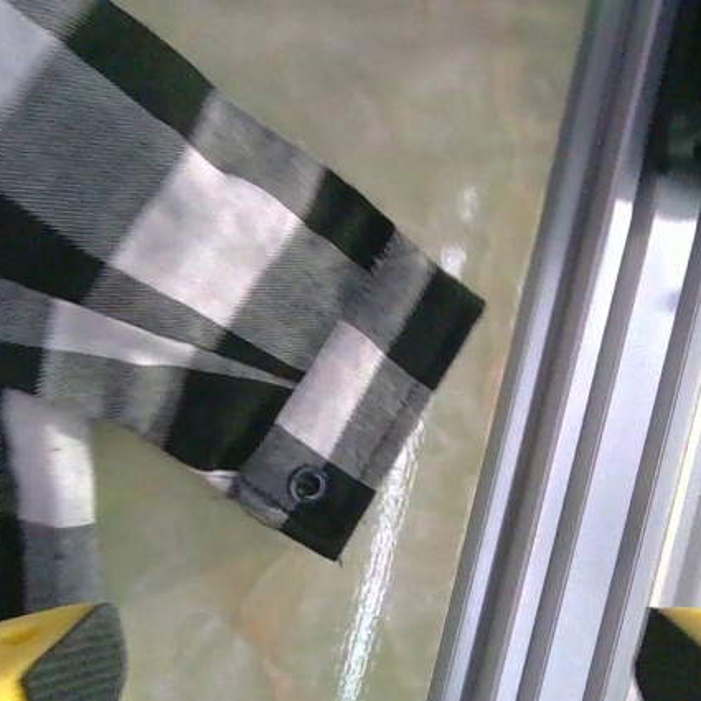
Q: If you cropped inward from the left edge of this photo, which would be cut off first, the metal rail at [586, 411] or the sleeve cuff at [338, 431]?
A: the sleeve cuff
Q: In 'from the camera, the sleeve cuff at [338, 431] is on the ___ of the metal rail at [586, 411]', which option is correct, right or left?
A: left
